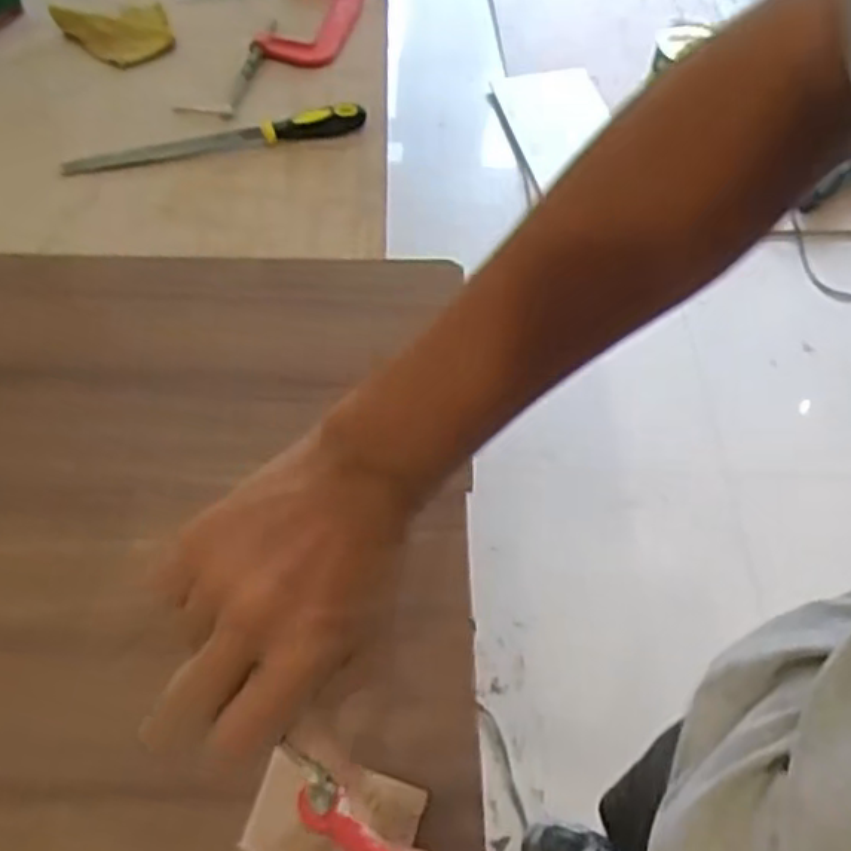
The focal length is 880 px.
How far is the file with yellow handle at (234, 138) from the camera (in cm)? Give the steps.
Opposite edges: (64, 174), (367, 115)
Actual size ≈ 31.1 cm
Apparent size = √((367 − 64)² + (174 − 115)²) = 309 px
Distance from the camera = focal length × actual size ÷ apparent size = 880 × 31.1 ÷ 309 = 88.6 cm
